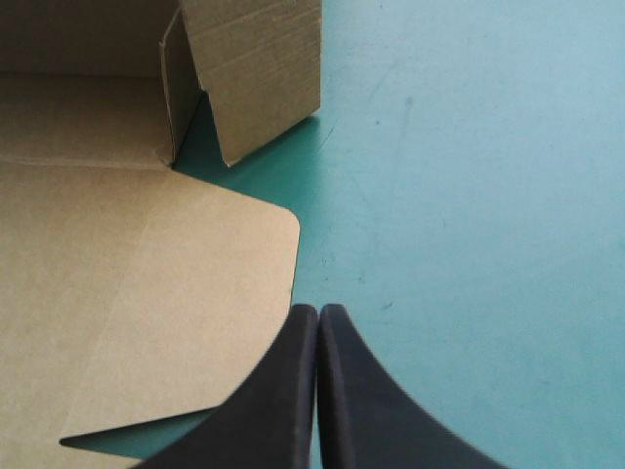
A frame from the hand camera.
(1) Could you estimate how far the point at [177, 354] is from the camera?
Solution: 26.4 centimeters.
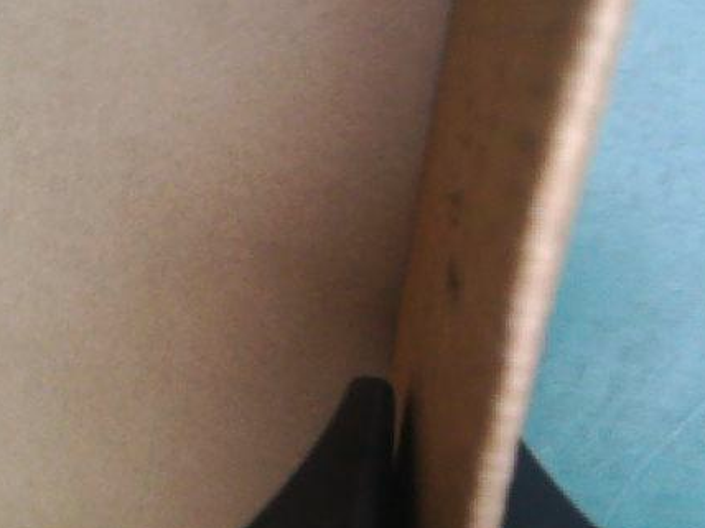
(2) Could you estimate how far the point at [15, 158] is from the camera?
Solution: 16.0 centimeters.
